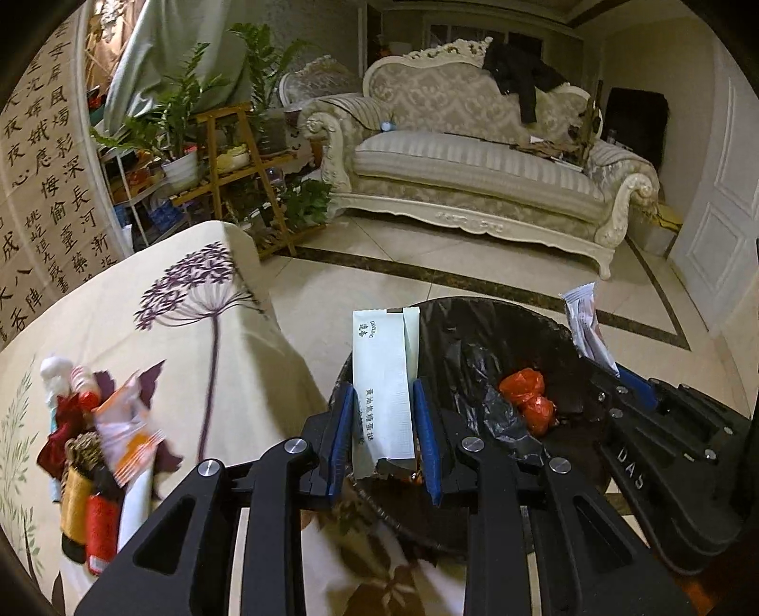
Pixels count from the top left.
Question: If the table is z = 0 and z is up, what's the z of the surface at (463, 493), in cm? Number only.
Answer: 6.0

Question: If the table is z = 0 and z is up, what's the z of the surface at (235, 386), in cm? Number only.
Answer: 0.0

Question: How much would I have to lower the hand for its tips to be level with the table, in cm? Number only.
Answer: 1.9

